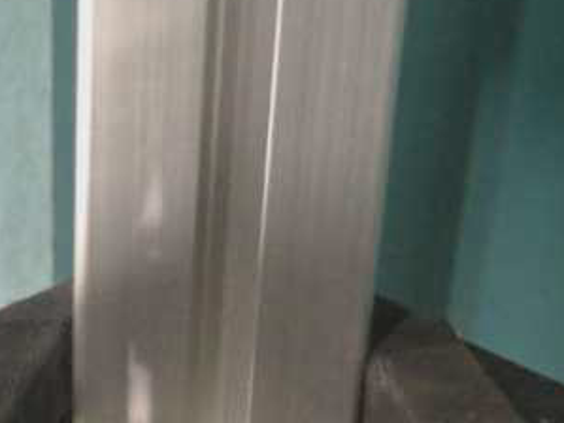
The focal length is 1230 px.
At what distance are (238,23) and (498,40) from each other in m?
0.103

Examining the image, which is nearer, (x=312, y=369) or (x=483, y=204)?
(x=312, y=369)

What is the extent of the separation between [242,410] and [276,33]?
0.037m

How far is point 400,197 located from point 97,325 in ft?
0.342

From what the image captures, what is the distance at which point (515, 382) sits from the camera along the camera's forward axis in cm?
11.0

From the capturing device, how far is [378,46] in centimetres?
11.3

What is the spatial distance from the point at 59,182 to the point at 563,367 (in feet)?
0.310

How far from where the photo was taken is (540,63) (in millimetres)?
209

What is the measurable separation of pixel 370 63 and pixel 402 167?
10.0cm

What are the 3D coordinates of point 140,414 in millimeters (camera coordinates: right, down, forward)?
(-14, 20, 120)

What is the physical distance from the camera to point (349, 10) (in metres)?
0.112

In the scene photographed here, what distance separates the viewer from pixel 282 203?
11.5 centimetres

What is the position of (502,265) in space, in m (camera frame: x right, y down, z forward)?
(0.038, 0.009, 0.218)

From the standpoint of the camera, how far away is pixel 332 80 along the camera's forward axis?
11.3cm

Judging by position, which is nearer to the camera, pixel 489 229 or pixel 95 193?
pixel 95 193

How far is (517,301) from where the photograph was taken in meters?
0.219

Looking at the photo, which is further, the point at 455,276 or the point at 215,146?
the point at 455,276

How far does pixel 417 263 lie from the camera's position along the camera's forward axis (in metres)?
0.217

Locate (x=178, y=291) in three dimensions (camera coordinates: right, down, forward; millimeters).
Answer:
(-10, 8, 117)

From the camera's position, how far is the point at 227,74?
0.114m
